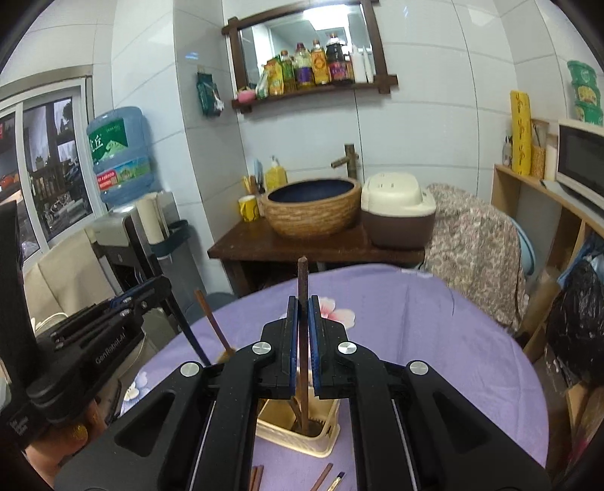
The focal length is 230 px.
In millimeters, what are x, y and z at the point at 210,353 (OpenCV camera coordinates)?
(-187, 223, 410)

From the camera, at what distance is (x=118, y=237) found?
661mm

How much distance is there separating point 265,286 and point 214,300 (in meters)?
0.248

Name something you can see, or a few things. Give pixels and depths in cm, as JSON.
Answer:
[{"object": "desk", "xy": [433, 340], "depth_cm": 35.3}, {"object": "brown chopstick", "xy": [302, 275], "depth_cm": 13.4}, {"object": "cream basket", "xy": [302, 438], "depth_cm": 14.6}]

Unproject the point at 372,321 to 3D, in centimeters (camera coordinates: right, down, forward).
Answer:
(14.0, 15.5, 43.0)

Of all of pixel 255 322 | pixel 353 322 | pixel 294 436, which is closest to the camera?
pixel 294 436

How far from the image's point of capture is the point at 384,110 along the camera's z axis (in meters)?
0.854

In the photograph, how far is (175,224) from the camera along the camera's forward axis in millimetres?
843

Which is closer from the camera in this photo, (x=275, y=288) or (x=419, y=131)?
(x=275, y=288)

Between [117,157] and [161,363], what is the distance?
717 millimetres

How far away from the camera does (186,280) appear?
37.60 inches

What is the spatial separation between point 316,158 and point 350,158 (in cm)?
19.1

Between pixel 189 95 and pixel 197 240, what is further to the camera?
pixel 197 240

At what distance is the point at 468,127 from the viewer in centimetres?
76.1

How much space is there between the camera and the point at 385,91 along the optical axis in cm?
78.6

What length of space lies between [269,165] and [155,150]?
56.3 cm

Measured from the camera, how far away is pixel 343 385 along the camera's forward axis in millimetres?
63

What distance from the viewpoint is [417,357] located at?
333 mm
